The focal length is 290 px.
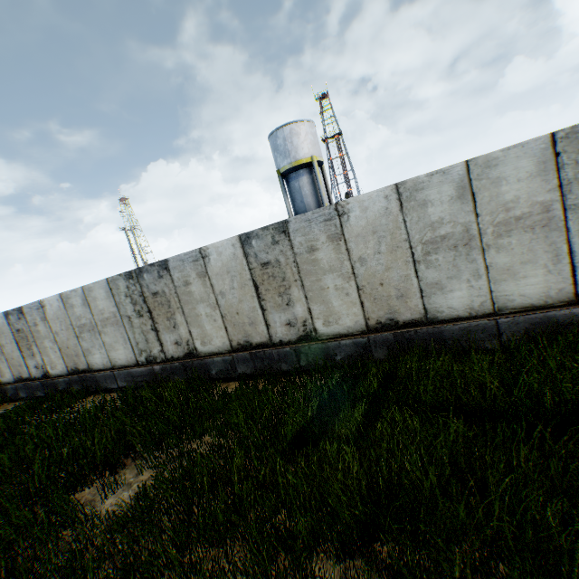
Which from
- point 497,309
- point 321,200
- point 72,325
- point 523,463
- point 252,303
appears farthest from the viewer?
point 321,200

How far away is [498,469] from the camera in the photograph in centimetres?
306

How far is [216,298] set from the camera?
771 centimetres

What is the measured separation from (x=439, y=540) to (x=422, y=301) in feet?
14.0

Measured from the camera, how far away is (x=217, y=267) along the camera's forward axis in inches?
295

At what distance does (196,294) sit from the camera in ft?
25.9

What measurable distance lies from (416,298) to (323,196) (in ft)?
63.3

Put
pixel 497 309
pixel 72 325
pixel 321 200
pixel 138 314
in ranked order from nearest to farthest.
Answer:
pixel 497 309 < pixel 138 314 < pixel 72 325 < pixel 321 200

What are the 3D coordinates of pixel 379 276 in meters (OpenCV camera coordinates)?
(1.91, -0.28, 6.14)

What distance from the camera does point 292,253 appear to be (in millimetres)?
6695

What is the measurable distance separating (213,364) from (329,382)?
388cm

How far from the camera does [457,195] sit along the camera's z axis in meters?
5.34

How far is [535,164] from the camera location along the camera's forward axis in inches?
192

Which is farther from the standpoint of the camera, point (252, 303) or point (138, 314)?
point (138, 314)

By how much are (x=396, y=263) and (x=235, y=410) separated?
4.62m

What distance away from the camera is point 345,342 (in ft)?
22.0

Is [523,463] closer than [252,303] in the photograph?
Yes

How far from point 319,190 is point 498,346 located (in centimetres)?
2063

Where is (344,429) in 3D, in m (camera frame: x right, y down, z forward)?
(0.80, 2.04, 4.23)

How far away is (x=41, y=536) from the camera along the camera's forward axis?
13.4 feet

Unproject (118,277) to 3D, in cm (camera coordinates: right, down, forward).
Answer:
(-520, -37, 878)

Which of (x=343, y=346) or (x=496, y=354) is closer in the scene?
(x=496, y=354)

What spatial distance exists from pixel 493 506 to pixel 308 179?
24.0 metres
